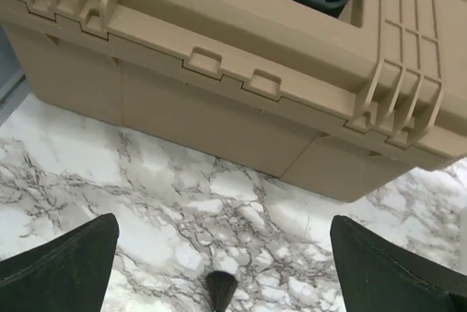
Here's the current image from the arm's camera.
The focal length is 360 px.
[request] you're the gripper. is the black-handled fan brush seen at <221, 283> less than 10 cm from your fingertips?
A. No
B. Yes
[reply] A
